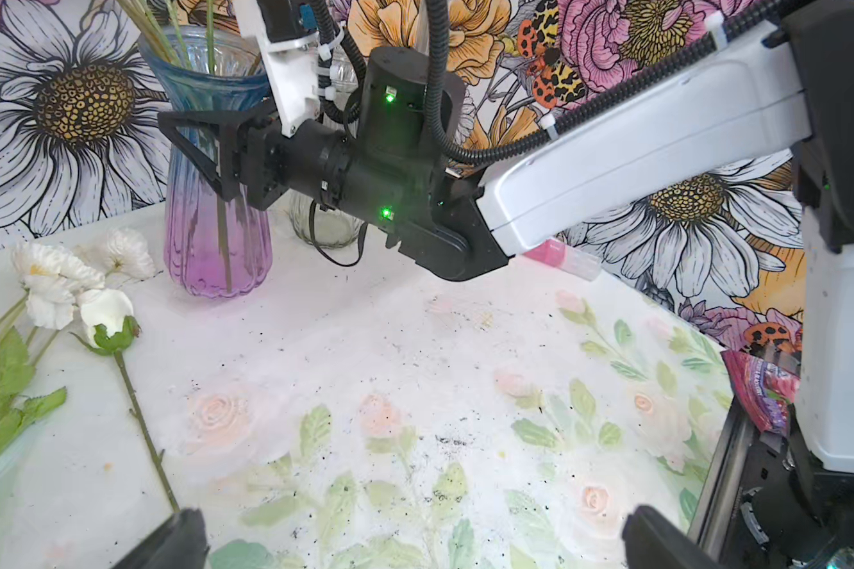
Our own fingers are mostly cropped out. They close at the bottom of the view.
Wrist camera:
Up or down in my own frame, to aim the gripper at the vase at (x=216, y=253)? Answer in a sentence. To aim directly at the vase at (x=216, y=253), the end effector must shift, in its own frame, down.
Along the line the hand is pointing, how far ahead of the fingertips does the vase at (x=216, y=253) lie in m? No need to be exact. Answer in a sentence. In the pointing direction, the distance still to close between the jaws and the vase at (x=216, y=253) is 0.34m.
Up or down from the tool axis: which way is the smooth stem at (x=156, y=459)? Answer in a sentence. For pointing at the smooth stem at (x=156, y=459), the required vertical shift in the tool frame is down.
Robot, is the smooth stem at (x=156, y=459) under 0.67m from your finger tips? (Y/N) Y
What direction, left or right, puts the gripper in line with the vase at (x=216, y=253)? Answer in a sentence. Aligning the TCP with the vase at (x=216, y=253) requires a shift to the left.
